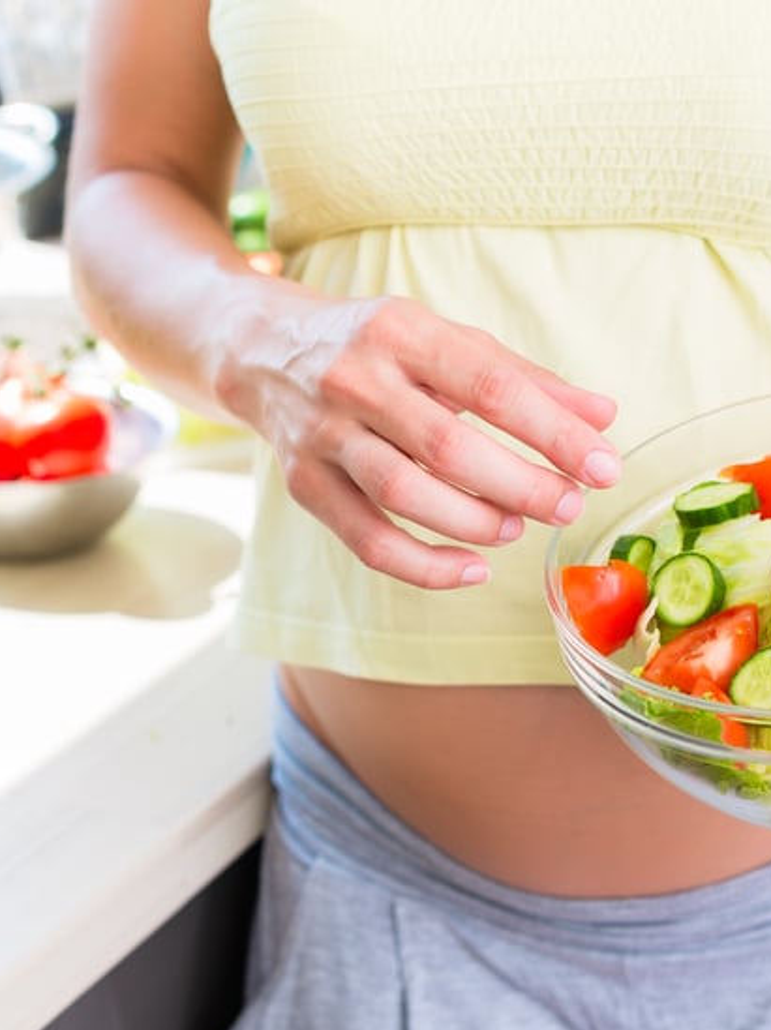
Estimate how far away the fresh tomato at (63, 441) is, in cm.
142.3
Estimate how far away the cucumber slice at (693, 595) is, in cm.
90.2
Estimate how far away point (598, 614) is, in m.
0.934
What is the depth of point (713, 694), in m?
0.844
